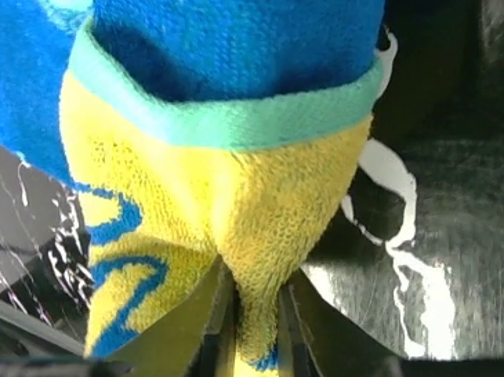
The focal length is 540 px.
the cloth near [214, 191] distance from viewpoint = 10.9cm
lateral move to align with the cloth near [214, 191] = left by 0.8cm
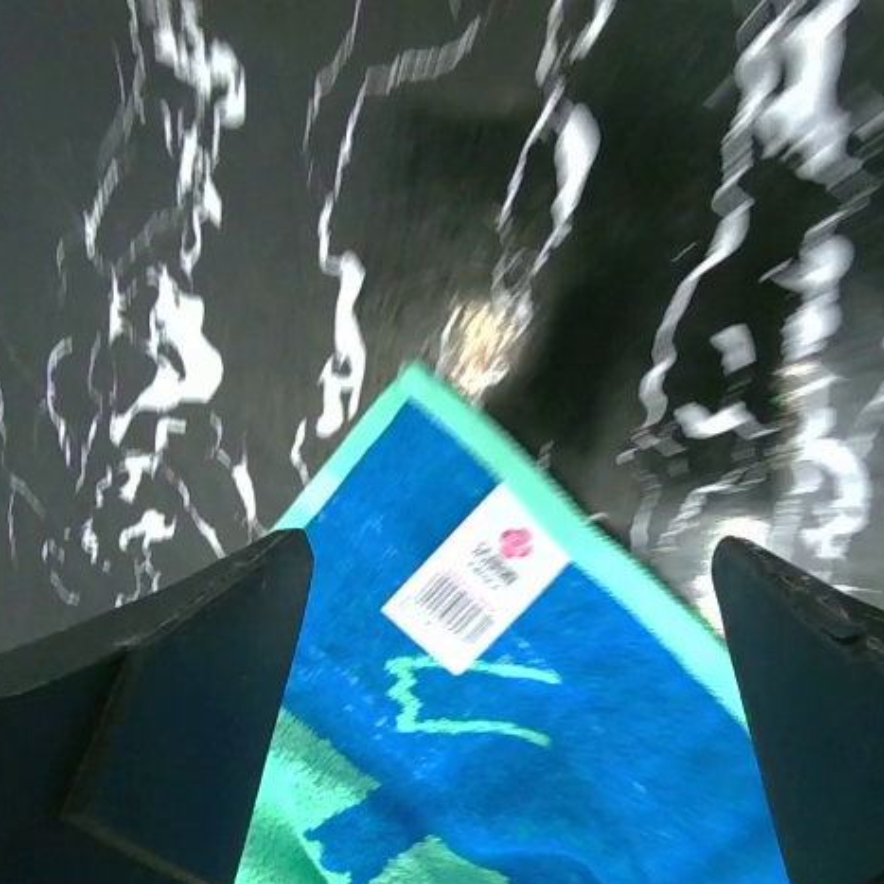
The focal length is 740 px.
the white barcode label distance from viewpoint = 21.4cm
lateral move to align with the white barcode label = left by 1.1cm
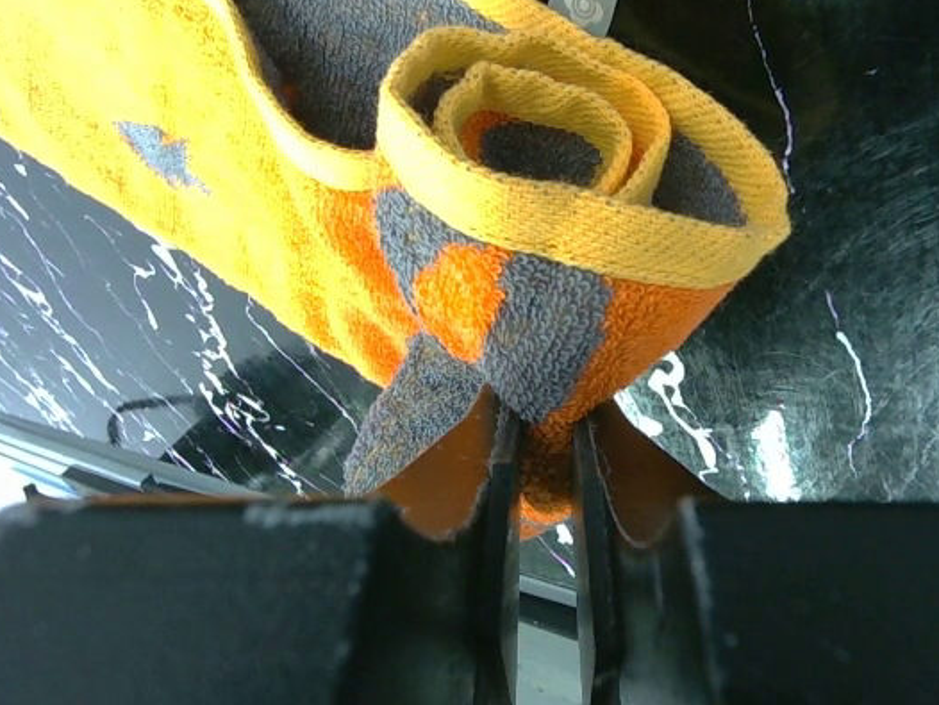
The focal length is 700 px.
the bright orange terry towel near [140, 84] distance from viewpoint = 18.3cm
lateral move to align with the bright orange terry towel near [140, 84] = left by 10.8cm
